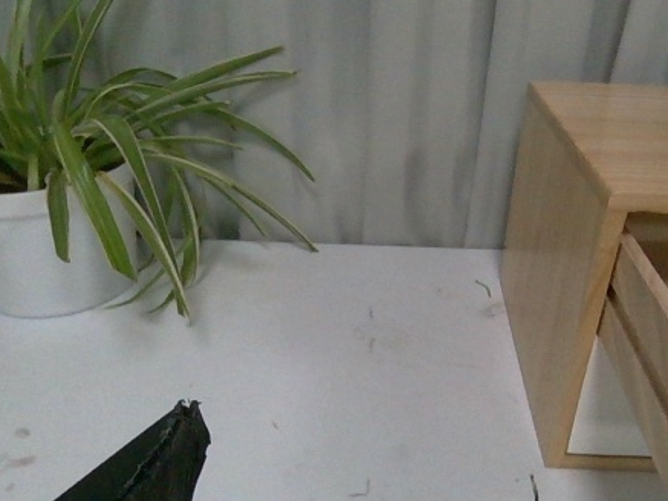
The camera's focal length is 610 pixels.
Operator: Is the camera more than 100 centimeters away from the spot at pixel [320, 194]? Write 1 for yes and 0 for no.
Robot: 0
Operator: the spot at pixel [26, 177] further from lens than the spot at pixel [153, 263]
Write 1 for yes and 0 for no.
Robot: 0
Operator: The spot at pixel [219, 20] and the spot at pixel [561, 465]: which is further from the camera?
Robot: The spot at pixel [219, 20]
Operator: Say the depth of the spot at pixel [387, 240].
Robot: About 71.8 centimeters
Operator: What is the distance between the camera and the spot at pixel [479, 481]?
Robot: About 40.8 centimeters
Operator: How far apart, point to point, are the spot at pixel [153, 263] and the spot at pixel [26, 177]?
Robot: About 15.6 centimeters
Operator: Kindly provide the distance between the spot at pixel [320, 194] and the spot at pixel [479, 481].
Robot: About 37.9 centimeters
